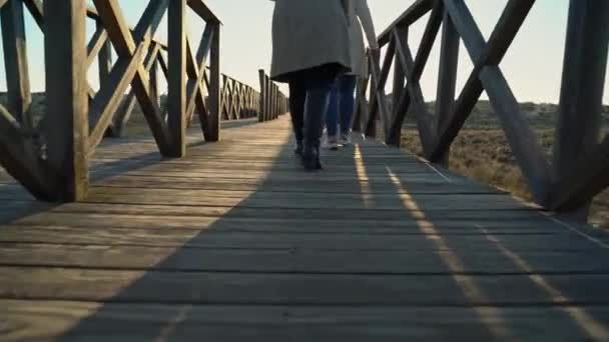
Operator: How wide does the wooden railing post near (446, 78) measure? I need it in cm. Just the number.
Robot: 11
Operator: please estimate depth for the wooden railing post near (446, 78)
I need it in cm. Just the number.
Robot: 383
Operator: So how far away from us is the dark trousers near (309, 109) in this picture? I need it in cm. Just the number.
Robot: 359
